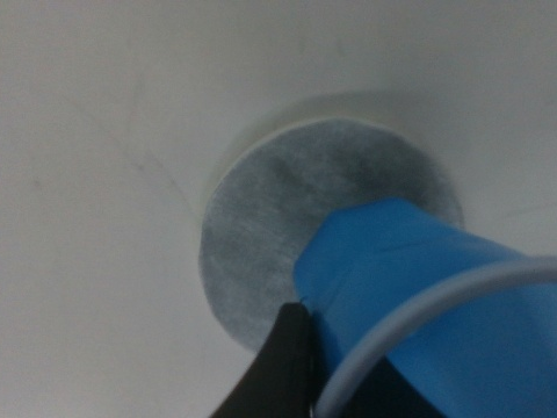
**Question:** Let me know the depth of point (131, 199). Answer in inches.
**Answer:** approx. 6.6 inches

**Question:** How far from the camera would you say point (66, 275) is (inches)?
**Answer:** approx. 6.9 inches

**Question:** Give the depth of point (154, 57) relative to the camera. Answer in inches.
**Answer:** approx. 6.2 inches

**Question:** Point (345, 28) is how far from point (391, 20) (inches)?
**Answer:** approx. 0.6 inches

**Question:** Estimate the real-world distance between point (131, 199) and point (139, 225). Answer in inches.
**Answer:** approx. 0.4 inches

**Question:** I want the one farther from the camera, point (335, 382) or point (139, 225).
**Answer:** point (139, 225)

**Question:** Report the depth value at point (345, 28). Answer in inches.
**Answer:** approx. 6.3 inches

